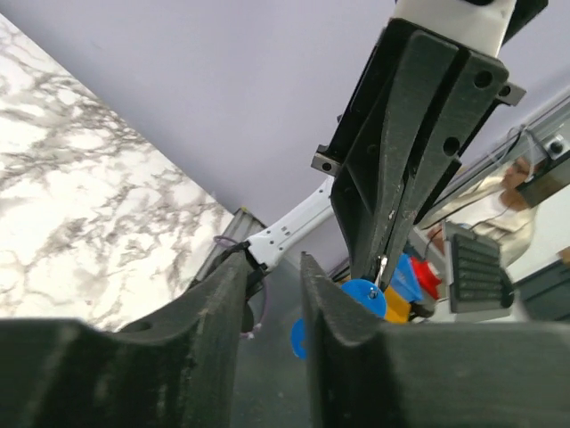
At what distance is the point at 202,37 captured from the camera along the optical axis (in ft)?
2.39

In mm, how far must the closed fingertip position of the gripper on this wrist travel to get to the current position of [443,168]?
93

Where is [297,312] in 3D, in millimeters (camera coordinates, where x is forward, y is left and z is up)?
(816, -25, -220)

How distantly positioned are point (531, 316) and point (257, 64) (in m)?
2.44

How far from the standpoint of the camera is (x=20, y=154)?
563mm

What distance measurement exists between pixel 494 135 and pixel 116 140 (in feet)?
2.60

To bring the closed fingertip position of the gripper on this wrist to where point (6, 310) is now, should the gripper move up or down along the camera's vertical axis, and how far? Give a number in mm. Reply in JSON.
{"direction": "down", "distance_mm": 94}

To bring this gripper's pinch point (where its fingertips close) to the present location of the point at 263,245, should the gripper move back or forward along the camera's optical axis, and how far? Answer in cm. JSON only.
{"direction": "forward", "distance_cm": 42.5}

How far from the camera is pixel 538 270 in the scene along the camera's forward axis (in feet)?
7.89

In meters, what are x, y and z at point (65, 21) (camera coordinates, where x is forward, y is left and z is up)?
(0.762, 0.490, 0.433)

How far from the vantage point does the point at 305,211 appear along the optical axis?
56.9 cm

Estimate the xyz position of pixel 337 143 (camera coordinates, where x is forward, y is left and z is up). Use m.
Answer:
(0.218, -0.031, 0.047)

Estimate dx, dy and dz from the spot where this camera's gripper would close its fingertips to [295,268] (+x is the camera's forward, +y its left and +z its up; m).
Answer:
(0.773, -0.027, -0.114)

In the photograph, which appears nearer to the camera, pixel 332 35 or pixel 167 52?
pixel 332 35

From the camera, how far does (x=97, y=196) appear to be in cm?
62.1

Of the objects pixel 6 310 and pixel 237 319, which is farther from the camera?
pixel 6 310

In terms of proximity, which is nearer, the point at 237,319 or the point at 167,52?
the point at 237,319

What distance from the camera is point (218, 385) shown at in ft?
0.29

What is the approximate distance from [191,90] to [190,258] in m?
0.38

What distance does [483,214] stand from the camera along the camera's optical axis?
1.49 m

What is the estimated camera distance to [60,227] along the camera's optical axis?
1.753 feet

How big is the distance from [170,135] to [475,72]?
792mm

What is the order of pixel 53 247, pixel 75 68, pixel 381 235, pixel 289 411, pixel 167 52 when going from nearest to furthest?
1. pixel 381 235
2. pixel 53 247
3. pixel 289 411
4. pixel 167 52
5. pixel 75 68

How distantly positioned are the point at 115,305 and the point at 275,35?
22.91 inches

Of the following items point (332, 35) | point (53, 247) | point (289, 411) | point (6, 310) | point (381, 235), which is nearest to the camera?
point (381, 235)

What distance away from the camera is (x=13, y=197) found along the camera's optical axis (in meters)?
0.51

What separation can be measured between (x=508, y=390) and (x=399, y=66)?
161mm
